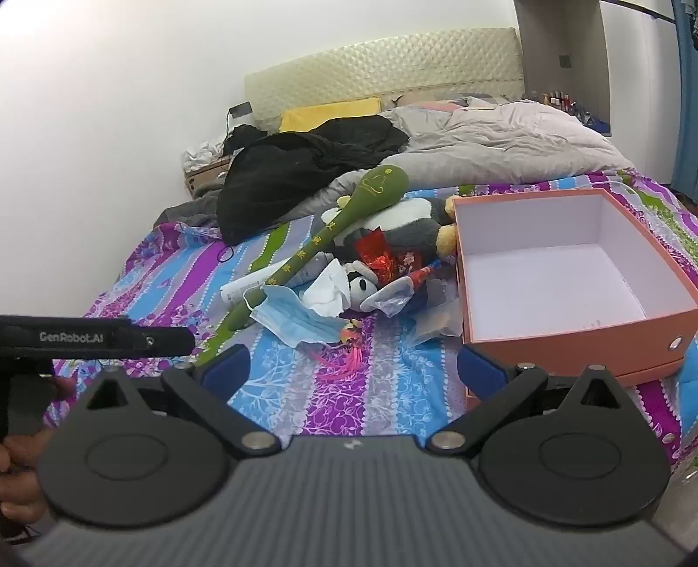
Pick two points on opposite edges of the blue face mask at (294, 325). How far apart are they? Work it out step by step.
Actual size ≈ 6.9 cm
Edges: (284, 343), (305, 306)
Size in pixels = √((305 - 284)² + (343 - 306)²) = 43 px
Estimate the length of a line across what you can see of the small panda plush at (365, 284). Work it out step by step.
Actual size ≈ 4.8 cm
Edges: (349, 287), (377, 282)
Size in pixels = √((377 - 349)² + (287 - 282)²) = 28 px
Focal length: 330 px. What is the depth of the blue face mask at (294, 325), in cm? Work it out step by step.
Distance from the camera = focal length × actual size / size in pixels = 330 × 6.9 / 43 = 53.0 cm
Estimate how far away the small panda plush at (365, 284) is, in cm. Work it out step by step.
Distance from the camera = focal length × actual size / size in pixels = 330 × 4.8 / 28 = 56.6 cm
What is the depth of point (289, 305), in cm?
53.7
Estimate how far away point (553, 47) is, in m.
1.433
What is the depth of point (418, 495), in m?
0.046
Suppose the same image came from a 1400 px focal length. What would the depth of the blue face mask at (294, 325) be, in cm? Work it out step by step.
Distance from the camera = focal length × actual size / size in pixels = 1400 × 6.9 / 43 = 224.7 cm
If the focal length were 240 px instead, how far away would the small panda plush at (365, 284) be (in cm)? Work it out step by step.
Distance from the camera = focal length × actual size / size in pixels = 240 × 4.8 / 28 = 41.1 cm
